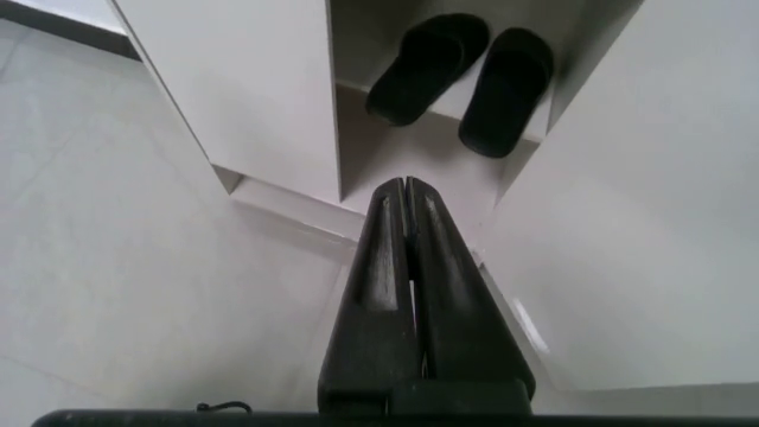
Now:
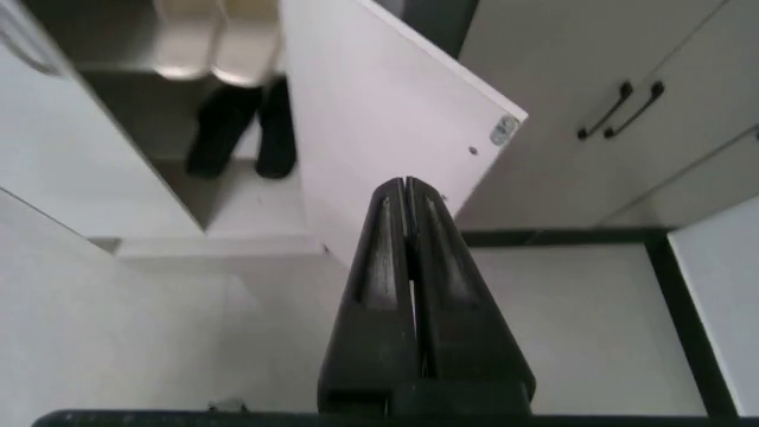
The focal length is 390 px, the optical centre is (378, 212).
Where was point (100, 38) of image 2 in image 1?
out of view
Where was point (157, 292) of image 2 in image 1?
[260, 250]
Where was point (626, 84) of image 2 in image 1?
out of view
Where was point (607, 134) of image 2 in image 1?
out of view
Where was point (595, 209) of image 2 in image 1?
out of view
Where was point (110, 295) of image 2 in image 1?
[213, 238]
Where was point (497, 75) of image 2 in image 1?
out of view
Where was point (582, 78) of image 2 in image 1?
out of view
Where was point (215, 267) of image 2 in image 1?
[330, 244]
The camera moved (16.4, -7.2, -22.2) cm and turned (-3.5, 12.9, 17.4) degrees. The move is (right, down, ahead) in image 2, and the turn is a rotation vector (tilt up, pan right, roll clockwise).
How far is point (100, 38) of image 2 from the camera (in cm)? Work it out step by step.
Match in image 1: out of view, so can't triangulate
Depth by eye ≈ 58.8 cm
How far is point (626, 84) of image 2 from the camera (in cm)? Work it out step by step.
Match in image 1: out of view, so can't triangulate
Depth by eye ≈ 52.3 cm
